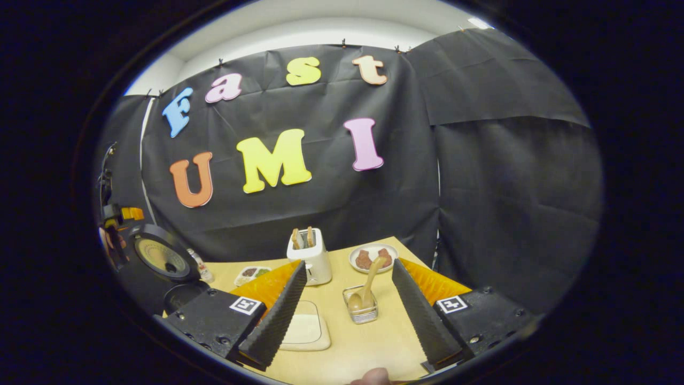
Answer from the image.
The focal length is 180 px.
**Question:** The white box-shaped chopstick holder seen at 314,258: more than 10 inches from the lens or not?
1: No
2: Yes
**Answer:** 2

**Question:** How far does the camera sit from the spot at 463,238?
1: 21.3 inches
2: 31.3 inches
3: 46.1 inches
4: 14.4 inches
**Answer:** 2

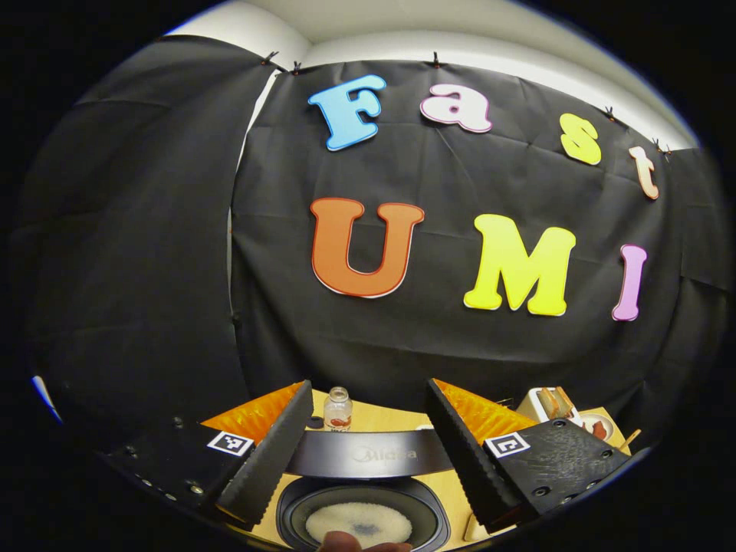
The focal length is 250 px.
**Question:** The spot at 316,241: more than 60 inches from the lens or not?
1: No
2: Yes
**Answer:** 1

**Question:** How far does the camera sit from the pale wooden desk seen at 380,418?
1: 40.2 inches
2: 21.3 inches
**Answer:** 2

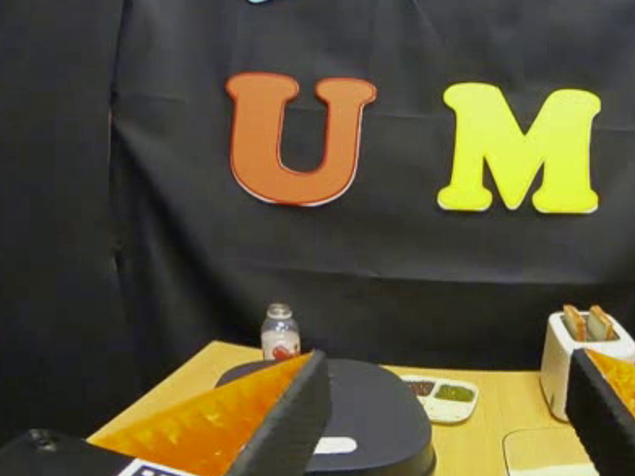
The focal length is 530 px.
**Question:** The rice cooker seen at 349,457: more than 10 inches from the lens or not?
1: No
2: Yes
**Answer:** 2

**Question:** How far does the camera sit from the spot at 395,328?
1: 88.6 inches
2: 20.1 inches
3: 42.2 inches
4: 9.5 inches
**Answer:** 3

